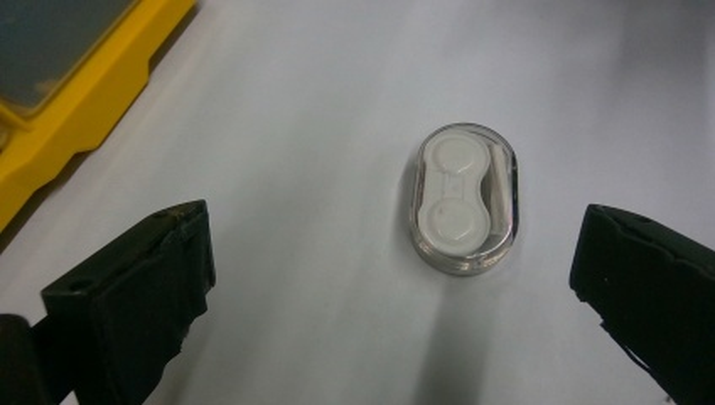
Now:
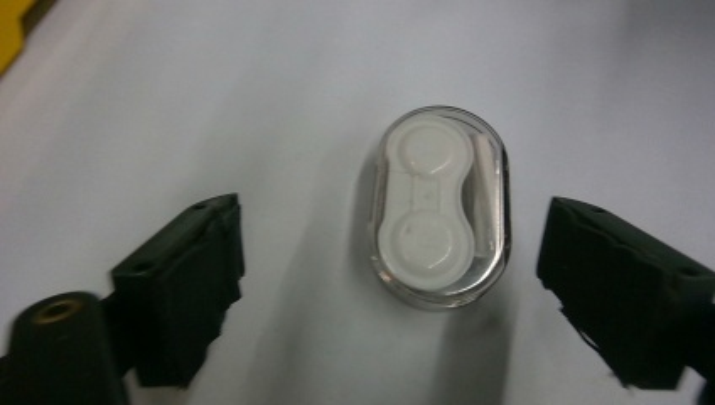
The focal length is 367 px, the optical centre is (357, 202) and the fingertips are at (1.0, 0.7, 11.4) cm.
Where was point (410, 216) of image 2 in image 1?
[441, 201]
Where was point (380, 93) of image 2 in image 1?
[417, 114]
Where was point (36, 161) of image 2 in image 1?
[157, 165]
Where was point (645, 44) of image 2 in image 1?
[634, 77]
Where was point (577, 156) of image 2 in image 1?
[578, 162]
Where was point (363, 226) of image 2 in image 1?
[406, 211]
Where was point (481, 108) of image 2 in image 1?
[497, 125]
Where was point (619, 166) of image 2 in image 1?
[614, 170]
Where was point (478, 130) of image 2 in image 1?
[494, 141]
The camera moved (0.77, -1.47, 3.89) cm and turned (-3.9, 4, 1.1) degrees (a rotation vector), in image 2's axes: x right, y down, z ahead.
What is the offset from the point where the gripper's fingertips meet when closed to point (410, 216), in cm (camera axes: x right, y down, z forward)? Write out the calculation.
Same point in image 1: (441, 201)
Lens distortion: small
Without the rotation = (441, 201) rotated by (3.9, -4, -1.1) degrees = (414, 175)
Parallax in y = 175 − 216 = -41 px
Pixels from centre = 175 − 202 = -27 px
Depth = (focal length × move down − pixels from centre × move ahead) / parallax = (367 × (-1.47) − (-27) × 3.89) / (-41) = (-539.49 − (-105.03)) / (-41) = -434.46 / (-41) = 10.6 cm
Right of the camera = (x − centre x) × depth / focal length = (410 − 357) × 10.6 / 367 = 1.5 cm
Down from the camera = (y − centre y) × depth / focal length = (216 − 202) × 10.6 / 367 = 0.4 cm
From the fingertips = (right, down, depth) − fingertips = (1.5, 0.4, 10.6) − (1.0, 0.7, 11.4) = (0.5, -0.3, -0.8) cm
Would closing now pinch that exact spot? yes
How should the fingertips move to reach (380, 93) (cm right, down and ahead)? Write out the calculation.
Same point in image 1: (417, 114)
Lens distortion: small
Without the rotation = (417, 114) rotated by (3.9, -4, -1.1) degrees = (390, 87)
Parallax in x = 390 − 380 = 10 px
Pixels from centre = 390 − 357 = 33 px
Depth = (focal length × move right − pixels from centre × move ahead) / parallax = (367 × 0.77 − 33 × 3.89) / 10 = (282.59 − 128.37) / 10 = 154.22 / 10 = 15.4 cm
Right of the camera = (x − centre x) × depth / focal length = (380 − 357) × 15.4 / 367 = 1.0 cm
Down from the camera = (y − centre y) × depth / focal length = (93 − 202) × 15.4 / 367 = -4.6 cm
From the fingertips = (right, down, depth) − fingertips = (1.0, -4.6, 15.4) − (1.0, 0.7, 11.4) = (0.0, -5.3, 4.0) cm
Would closing now pinch that exact spot? no
